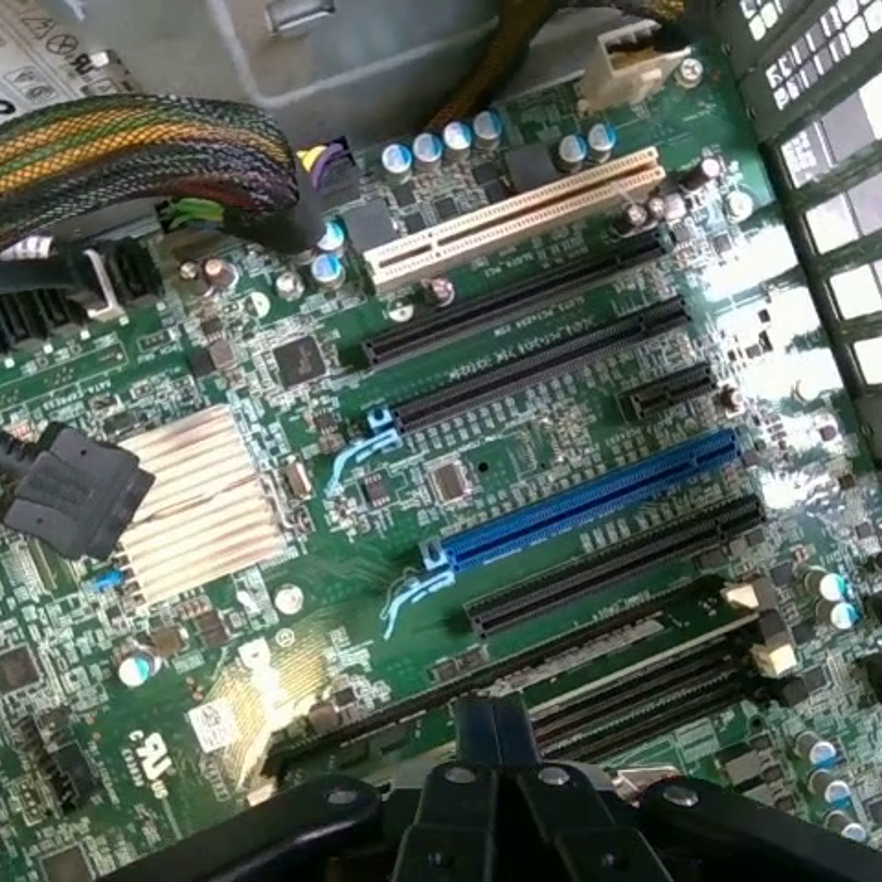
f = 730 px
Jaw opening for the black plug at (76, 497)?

About 0.9 in.

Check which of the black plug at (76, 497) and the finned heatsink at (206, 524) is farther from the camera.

The finned heatsink.

